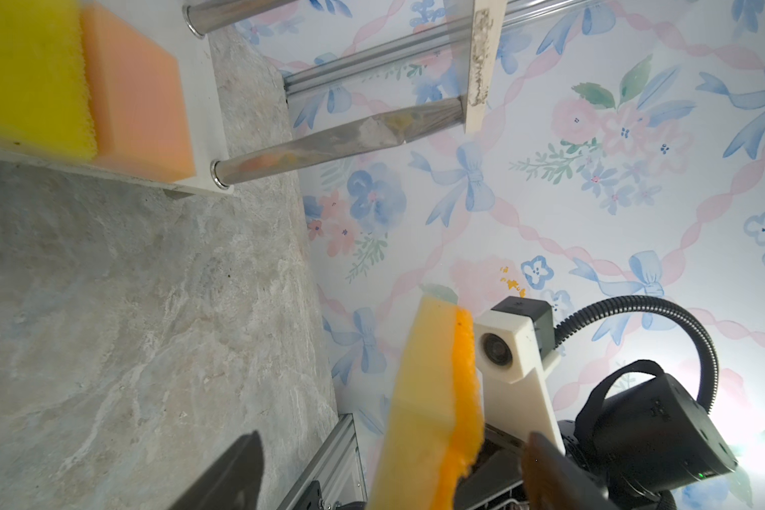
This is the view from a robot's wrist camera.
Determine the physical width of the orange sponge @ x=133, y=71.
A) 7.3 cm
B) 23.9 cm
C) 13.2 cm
A
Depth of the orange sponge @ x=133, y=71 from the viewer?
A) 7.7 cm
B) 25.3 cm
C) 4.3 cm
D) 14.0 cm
B
